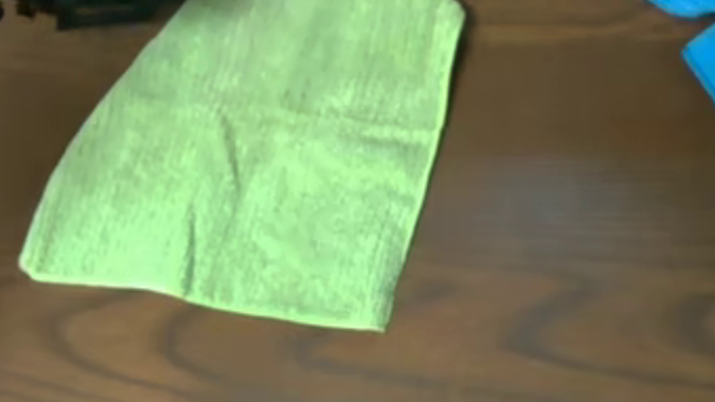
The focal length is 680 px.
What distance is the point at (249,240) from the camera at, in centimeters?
47.3 centimeters.
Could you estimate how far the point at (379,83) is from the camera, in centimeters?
50.0 centimeters.
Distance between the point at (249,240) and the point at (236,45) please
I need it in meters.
0.165 meters.
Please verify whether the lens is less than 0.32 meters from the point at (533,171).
No.
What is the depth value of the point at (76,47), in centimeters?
60.1 centimeters.
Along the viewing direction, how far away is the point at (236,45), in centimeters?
54.3 centimeters.
